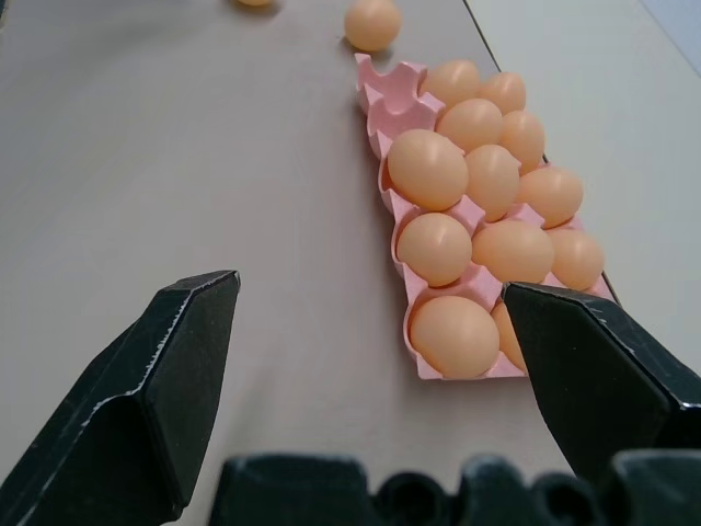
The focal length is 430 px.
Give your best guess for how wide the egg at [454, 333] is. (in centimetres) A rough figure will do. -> ~4 cm.
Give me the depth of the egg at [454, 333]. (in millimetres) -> ~199 mm.
